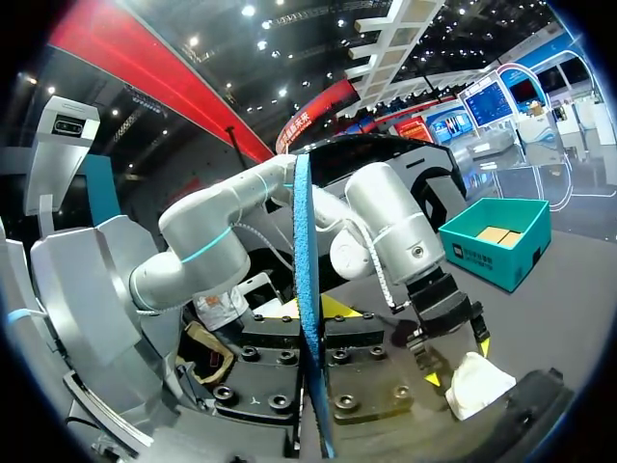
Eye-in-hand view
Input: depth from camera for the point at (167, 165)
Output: About 5.74 m
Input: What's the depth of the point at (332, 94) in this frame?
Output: About 5.91 m
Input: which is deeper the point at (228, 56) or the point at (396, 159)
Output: The point at (228, 56)
